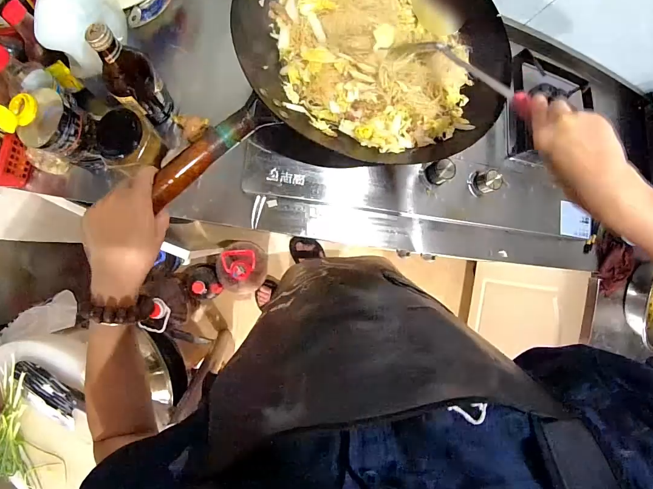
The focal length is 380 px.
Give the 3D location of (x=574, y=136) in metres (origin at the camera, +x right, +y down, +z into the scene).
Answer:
(0.189, -0.078, 0.229)

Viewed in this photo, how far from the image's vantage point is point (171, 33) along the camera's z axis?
567 millimetres

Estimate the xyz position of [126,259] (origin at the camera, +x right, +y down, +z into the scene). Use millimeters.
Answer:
(-176, 16, 296)

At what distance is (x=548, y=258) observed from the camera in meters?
0.665

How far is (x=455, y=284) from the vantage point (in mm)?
1435

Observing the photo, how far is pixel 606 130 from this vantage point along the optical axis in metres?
0.219

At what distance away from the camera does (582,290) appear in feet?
2.345

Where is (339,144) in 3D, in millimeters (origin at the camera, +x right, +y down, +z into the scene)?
(16, -121, 441)

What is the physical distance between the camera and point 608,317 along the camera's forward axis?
670 millimetres

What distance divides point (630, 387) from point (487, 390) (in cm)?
12.1

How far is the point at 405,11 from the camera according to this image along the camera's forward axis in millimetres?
472

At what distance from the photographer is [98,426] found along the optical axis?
288mm

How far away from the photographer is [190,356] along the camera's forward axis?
116.3cm

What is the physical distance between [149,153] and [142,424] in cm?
35.2
